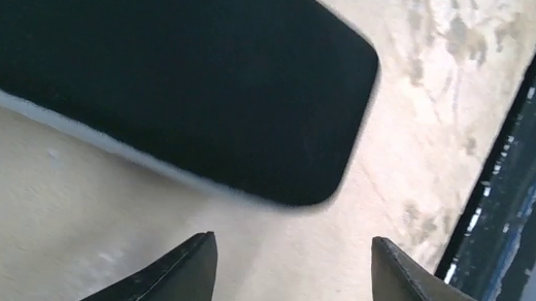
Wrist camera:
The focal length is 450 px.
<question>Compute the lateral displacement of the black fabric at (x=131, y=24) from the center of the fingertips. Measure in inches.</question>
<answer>1.6 left</answer>
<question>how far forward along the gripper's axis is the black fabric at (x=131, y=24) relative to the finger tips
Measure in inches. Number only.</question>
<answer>1.0</answer>
